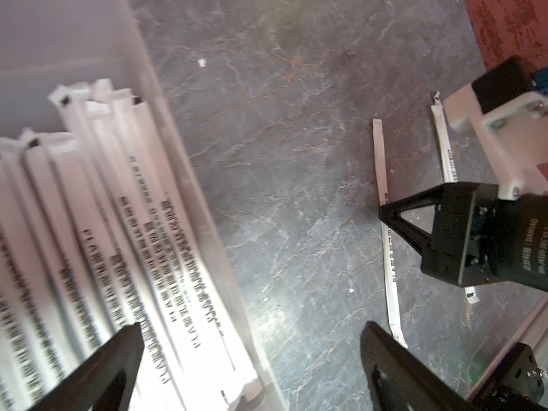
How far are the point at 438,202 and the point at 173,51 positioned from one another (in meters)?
0.254

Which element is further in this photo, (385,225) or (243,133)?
(385,225)

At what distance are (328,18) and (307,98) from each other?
0.334 feet

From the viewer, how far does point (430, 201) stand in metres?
0.218

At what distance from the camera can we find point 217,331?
0.565ft

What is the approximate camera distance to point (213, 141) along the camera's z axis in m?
0.194

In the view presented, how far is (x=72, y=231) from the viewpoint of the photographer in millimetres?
136

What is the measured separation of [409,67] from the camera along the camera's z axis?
323mm

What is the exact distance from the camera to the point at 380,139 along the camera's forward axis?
285mm

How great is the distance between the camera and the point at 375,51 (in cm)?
29.7

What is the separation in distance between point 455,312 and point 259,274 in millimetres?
269

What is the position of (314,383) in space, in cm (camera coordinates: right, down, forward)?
(3.5, 15.2, 21.6)

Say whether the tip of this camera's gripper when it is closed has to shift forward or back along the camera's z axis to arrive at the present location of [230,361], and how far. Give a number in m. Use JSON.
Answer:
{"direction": "forward", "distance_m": 0.079}

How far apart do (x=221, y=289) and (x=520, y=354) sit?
0.417 m

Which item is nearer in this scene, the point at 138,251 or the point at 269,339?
the point at 138,251

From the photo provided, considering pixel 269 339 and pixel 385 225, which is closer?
pixel 269 339

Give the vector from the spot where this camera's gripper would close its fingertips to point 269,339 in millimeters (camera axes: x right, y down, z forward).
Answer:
(5, 58, 106)

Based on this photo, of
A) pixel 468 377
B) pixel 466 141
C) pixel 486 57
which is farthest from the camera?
pixel 486 57

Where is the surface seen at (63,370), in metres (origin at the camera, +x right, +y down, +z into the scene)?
(-0.130, 0.095, 0.128)

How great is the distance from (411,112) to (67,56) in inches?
14.27

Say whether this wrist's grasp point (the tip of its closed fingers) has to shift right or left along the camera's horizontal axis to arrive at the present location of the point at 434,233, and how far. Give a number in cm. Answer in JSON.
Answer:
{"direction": "right", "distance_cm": 12.7}

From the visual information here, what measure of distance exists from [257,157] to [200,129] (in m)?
0.056

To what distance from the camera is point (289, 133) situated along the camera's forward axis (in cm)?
23.0

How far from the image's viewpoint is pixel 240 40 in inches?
8.50

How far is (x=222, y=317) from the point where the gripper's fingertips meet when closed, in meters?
0.090

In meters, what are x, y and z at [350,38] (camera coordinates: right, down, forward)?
(0.088, -0.184, 0.281)

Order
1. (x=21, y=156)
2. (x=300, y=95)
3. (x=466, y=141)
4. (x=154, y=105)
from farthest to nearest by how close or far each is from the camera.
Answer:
1. (x=466, y=141)
2. (x=300, y=95)
3. (x=154, y=105)
4. (x=21, y=156)
